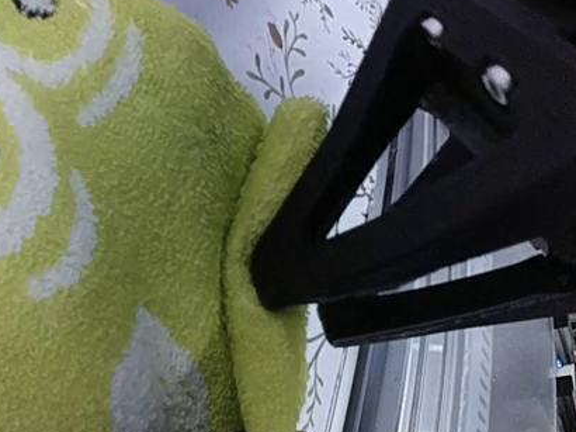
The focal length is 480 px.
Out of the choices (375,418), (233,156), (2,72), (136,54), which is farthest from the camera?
(375,418)

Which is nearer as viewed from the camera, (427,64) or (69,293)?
(69,293)

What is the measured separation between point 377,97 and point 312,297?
43 mm

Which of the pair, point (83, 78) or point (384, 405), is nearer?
point (83, 78)

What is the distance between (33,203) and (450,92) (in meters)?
0.09

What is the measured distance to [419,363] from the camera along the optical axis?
0.20 m

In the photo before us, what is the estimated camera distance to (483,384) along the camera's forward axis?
0.895ft

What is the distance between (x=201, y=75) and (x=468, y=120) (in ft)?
0.20

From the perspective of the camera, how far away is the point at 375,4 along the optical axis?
0.929 feet

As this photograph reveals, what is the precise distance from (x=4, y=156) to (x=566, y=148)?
0.09m

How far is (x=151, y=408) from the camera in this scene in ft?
0.27

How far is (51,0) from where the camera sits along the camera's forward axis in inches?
3.09

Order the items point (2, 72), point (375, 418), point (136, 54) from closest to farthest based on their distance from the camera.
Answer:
1. point (2, 72)
2. point (136, 54)
3. point (375, 418)

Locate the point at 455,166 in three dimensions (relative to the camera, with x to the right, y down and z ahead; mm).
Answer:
(45, -13, 122)

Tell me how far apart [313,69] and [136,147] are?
115 mm

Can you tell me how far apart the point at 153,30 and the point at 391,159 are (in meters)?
0.16

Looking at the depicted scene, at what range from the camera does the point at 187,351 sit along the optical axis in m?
0.09

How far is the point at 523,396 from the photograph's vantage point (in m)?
0.38

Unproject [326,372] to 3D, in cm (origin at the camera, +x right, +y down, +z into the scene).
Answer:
(1.2, 4.9, 14.6)

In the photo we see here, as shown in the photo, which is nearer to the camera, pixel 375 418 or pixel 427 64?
pixel 427 64

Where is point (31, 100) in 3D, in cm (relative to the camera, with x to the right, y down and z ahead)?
(-4.4, -2.0, 7.3)

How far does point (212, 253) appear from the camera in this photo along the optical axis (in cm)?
10.3

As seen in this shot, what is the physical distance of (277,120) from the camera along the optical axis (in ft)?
0.39
